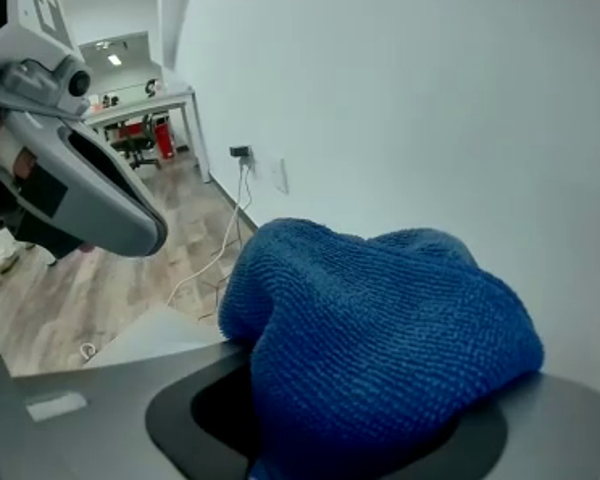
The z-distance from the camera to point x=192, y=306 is 30in.
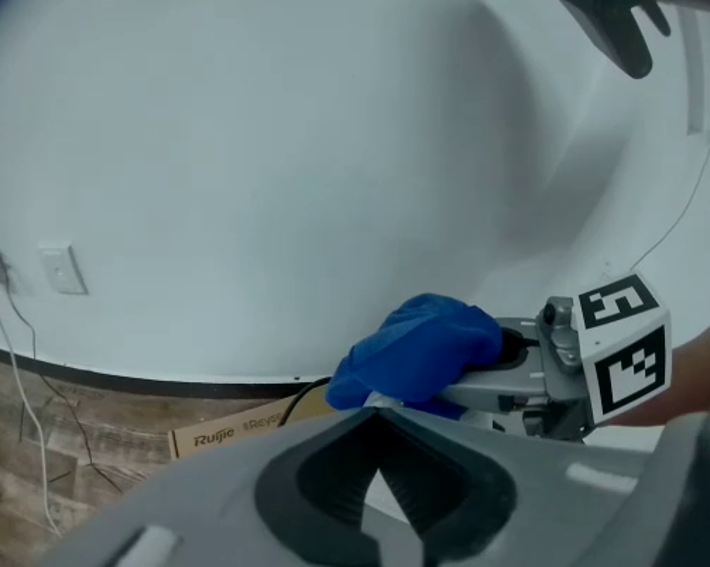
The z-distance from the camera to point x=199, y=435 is 10in.
